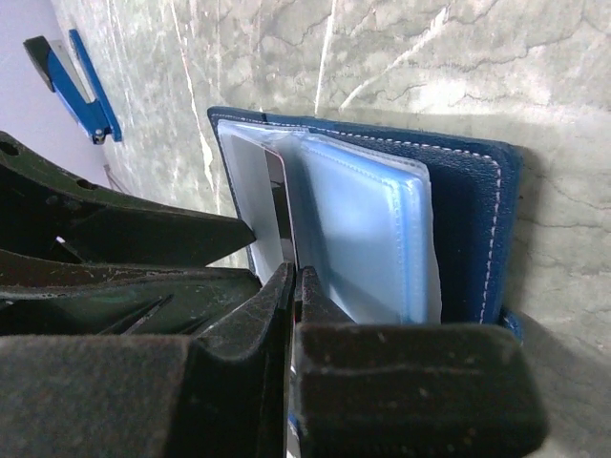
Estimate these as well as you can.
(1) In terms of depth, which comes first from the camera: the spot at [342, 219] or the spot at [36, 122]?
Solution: the spot at [342, 219]
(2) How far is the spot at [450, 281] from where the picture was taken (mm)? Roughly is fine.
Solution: 101 millimeters
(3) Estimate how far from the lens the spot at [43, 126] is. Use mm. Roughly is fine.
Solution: 602 millimeters
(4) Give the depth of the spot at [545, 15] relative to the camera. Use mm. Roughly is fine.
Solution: 70 millimeters
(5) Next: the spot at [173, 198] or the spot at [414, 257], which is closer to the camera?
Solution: the spot at [414, 257]
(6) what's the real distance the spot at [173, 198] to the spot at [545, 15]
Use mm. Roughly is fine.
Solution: 337 millimeters
